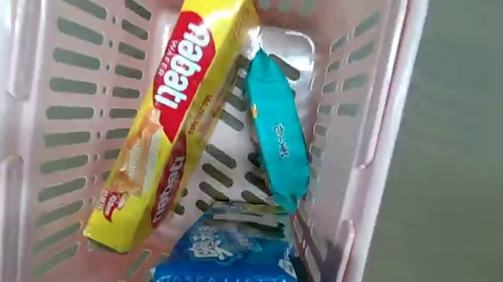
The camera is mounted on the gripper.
Q1. in this photo, which way does the pink basket @ (86, 11) have to slide to end up at the slim teal packet: right or left?
A1. Right

Q2. To get the pink basket @ (86, 11) to the yellow snack, which way does it have to go in the frame: down or up?
A2. Down

Q3. Given that the yellow snack won't move, must the slim teal packet go left or right to reach it?
A3. Left

Q4. Is the slim teal packet too wide to fit between gripper fingers that open to 5 cm?
A4. No

Q5. Tell me if the pink basket @ (86, 11) is up or down from the slim teal packet in this photo.
A5. Up

